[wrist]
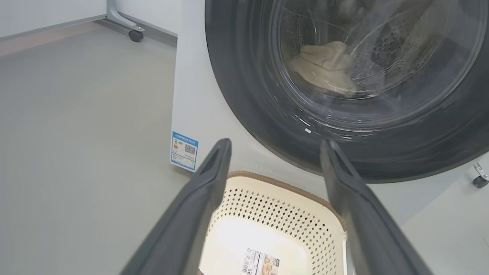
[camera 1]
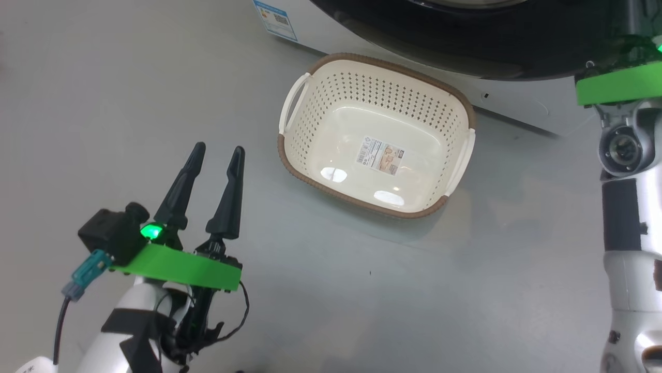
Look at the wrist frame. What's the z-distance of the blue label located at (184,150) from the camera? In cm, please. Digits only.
58.2
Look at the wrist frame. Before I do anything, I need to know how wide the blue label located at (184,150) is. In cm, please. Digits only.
6.8
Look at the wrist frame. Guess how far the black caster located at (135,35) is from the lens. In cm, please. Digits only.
112.8
